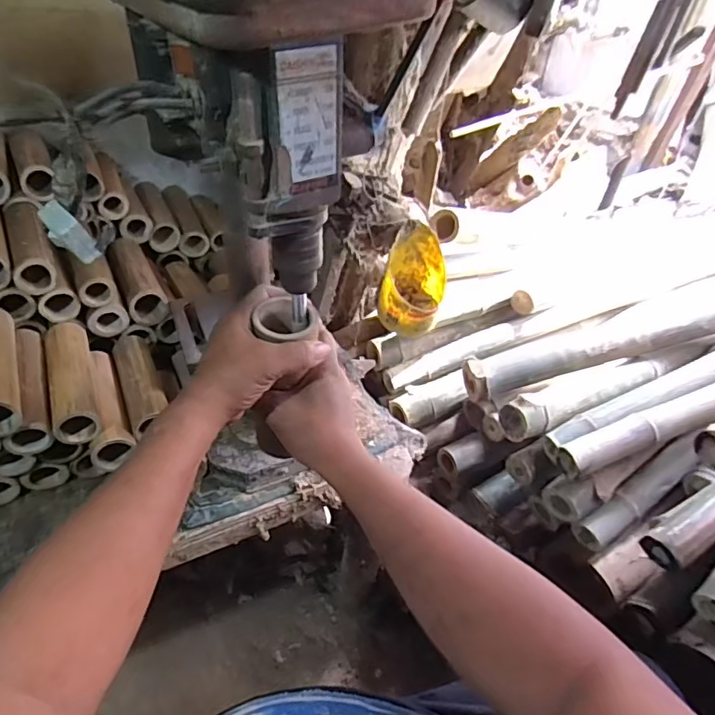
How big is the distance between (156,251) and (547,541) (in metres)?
0.807

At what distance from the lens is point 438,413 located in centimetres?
92.9

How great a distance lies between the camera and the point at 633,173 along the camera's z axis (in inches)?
78.53

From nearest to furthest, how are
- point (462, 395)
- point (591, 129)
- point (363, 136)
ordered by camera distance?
point (363, 136) → point (462, 395) → point (591, 129)

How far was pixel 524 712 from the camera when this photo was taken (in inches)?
13.92

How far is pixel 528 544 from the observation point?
2.840 feet

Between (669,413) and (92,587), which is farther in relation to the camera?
(669,413)

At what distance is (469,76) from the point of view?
1290mm

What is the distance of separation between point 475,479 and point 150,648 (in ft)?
2.325

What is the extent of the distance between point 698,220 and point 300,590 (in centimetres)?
159.1

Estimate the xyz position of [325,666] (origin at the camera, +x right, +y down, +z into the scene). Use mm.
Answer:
(-65, 599, 1003)

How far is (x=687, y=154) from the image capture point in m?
2.072

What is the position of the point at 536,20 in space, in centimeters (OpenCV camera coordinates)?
(22.1, -42.3, 70.5)

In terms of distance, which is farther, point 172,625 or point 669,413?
point 172,625

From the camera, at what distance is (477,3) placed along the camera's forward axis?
2.280 ft

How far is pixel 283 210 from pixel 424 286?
0.488 m

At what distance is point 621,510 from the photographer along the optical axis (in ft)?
2.568

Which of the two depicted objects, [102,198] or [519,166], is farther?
[519,166]

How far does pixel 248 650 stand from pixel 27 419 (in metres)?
0.696

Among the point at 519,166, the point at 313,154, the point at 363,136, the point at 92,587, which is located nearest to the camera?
the point at 92,587

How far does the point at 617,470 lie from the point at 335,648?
63.1cm

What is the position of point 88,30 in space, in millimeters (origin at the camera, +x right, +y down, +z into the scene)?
(-408, -490, 779)

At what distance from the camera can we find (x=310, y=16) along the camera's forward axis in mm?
275
